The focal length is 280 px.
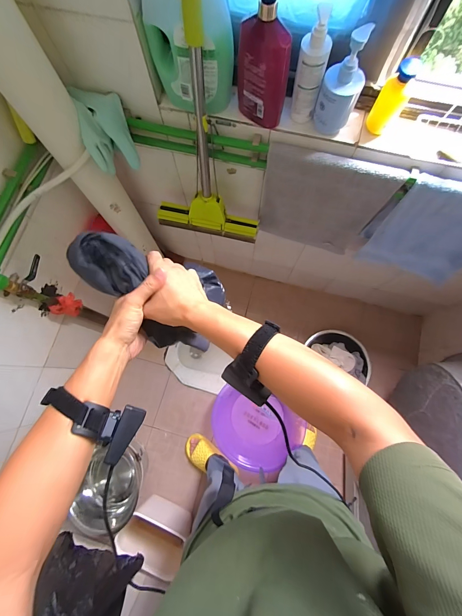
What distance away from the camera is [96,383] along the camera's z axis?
34.4 centimetres

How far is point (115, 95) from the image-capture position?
645 mm

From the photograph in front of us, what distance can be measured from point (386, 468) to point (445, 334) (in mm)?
1398

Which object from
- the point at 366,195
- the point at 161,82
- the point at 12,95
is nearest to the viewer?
the point at 12,95

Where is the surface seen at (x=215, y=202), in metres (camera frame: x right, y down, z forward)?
(-0.046, -0.311, 0.821)

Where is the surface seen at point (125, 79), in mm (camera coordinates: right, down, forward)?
(-232, -500, 609)

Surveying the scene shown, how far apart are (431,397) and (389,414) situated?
94.7 cm

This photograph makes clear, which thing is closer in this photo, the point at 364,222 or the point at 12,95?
the point at 12,95

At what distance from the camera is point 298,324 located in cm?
148.0

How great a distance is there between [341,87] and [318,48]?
0.08m

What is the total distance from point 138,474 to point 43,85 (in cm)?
120.1

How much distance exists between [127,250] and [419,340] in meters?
1.60

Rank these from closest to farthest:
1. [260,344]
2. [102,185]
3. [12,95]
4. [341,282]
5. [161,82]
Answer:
[260,344] < [12,95] < [161,82] < [102,185] < [341,282]

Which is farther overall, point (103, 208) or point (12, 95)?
point (103, 208)

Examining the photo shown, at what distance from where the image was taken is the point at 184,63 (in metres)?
0.54

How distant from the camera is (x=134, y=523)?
1085mm

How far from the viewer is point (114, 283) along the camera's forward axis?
15.65 inches

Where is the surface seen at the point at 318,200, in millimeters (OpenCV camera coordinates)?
(235, -286, 744)

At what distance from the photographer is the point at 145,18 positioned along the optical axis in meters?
0.51

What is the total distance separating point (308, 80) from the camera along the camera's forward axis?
534mm

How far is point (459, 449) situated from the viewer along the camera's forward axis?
81.8 centimetres

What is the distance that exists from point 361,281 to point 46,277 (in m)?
1.25
